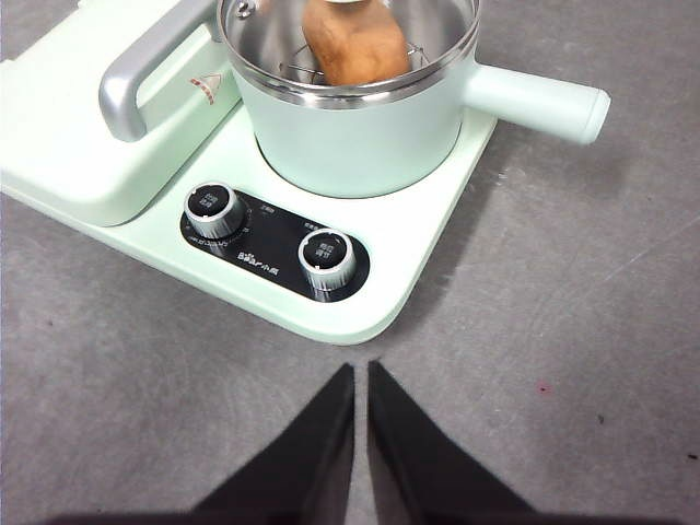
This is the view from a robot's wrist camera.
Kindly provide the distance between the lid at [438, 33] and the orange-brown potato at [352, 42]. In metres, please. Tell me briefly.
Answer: About 0.068 metres.
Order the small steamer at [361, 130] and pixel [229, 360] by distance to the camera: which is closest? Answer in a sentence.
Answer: The small steamer at [361, 130] is in front.
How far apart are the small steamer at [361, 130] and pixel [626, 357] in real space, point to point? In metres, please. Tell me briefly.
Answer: Straight line: 0.226 metres.
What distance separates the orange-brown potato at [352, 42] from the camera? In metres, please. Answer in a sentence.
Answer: That's 0.295 metres.
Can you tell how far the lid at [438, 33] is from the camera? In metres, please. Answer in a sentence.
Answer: The lid at [438, 33] sits about 0.328 metres away.
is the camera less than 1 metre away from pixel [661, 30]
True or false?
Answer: true
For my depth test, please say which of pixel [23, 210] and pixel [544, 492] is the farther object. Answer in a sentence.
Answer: Pixel [23, 210] sits farther back.
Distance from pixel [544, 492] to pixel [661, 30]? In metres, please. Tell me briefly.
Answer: Approximately 0.454 metres.
